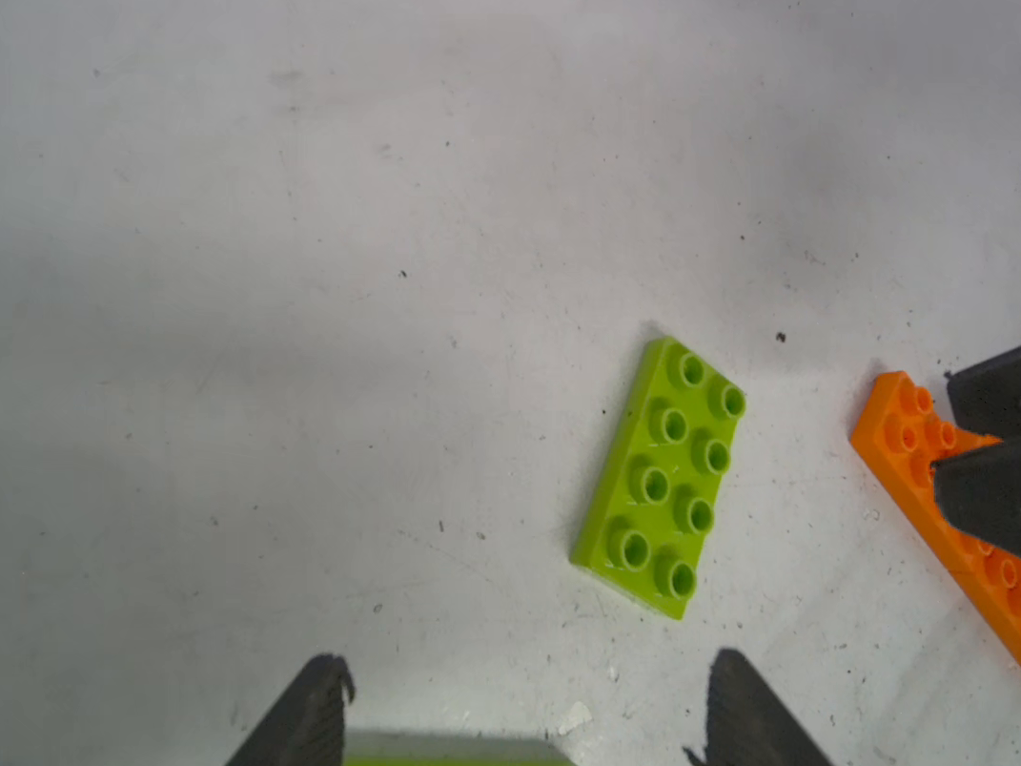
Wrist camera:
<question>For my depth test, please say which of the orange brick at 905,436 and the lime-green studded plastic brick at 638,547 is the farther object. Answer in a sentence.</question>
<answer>From the camera's viewpoint, the farther of the orange brick at 905,436 and the lime-green studded plastic brick at 638,547 is the orange brick.</answer>
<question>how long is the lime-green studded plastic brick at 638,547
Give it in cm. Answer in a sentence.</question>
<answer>The object referred to as the lime-green studded plastic brick at 638,547 is roughly 6 centimeters long.</answer>
